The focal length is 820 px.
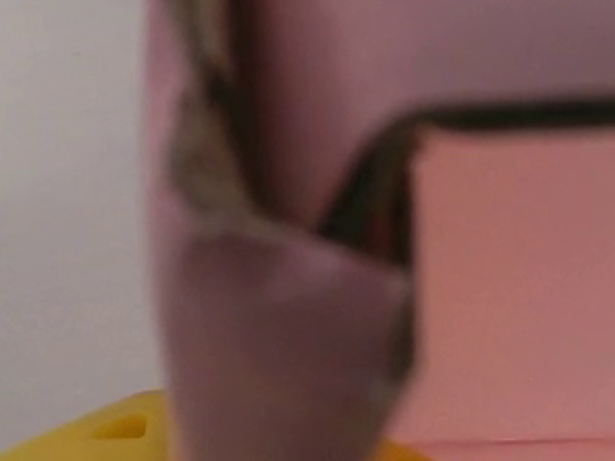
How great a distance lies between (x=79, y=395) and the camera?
7.43 inches

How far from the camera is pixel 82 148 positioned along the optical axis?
213 millimetres

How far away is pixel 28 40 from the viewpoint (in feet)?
0.72

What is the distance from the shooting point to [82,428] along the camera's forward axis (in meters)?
0.08

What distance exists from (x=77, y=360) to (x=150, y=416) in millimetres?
113

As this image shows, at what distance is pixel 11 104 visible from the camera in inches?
8.23

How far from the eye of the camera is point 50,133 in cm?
21.1

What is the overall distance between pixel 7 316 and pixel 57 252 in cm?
2.0

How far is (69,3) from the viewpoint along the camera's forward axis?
0.23 metres

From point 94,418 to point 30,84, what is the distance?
15.3 cm

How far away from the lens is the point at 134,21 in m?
0.23

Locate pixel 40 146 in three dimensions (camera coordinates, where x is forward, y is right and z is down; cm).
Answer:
(20.8, -7.1, -2.2)

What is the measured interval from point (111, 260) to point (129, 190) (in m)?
0.02

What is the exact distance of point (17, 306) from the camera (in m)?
0.19

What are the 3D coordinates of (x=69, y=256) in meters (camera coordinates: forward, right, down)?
(0.200, -0.060, 0.007)

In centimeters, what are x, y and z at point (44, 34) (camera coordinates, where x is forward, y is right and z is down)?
(22.1, -7.5, -5.6)
